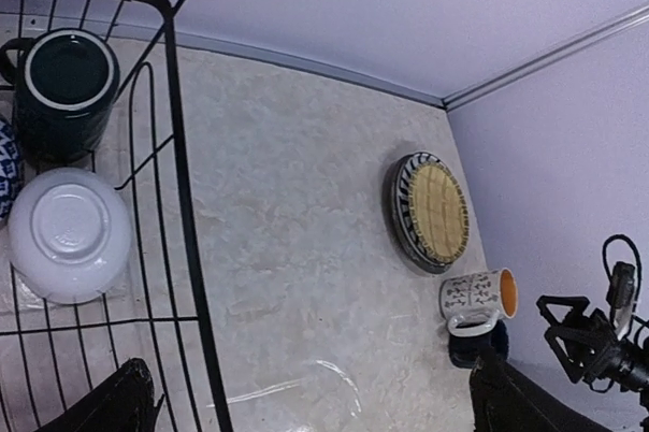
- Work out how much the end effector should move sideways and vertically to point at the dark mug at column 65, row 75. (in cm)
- Left 17.2cm, up 6.3cm
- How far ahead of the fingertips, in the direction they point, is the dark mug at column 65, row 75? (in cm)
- Around 17.6cm
